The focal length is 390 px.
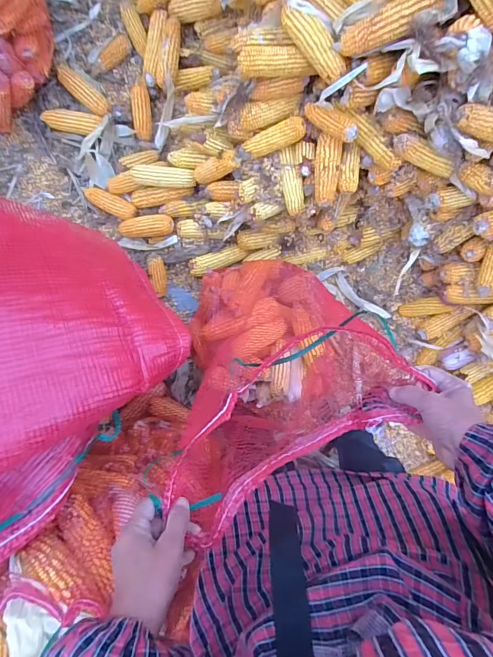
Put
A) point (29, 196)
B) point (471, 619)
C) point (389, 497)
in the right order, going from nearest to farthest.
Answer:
point (471, 619), point (389, 497), point (29, 196)

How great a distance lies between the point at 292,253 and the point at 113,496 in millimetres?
698

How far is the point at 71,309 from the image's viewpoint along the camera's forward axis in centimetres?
54.1

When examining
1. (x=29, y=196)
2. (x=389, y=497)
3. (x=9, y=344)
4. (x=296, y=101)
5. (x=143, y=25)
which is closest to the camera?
(x=9, y=344)

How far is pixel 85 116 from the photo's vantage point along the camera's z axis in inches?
37.10

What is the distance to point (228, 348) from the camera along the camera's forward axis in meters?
0.90

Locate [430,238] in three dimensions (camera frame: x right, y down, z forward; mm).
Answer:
(428, -210, 913)

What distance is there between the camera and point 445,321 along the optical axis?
1.01 m

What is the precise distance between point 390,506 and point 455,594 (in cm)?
20.3

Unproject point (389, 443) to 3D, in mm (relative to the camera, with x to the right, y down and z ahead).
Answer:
(416, 334, 1139)

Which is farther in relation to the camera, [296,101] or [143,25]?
[143,25]

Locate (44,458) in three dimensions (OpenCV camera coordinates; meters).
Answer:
(-0.256, 0.166, 0.498)

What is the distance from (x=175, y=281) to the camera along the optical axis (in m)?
1.09

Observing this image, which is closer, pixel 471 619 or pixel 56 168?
pixel 471 619

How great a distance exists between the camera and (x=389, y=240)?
41.12 inches

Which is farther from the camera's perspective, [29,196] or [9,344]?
[29,196]

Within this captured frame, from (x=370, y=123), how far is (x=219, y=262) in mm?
469

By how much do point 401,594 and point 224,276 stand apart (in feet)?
2.52

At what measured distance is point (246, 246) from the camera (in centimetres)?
101.2

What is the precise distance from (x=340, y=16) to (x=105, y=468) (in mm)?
869

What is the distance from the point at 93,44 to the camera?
920 millimetres

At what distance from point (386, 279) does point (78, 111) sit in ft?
2.96

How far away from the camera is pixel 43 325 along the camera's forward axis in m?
0.51
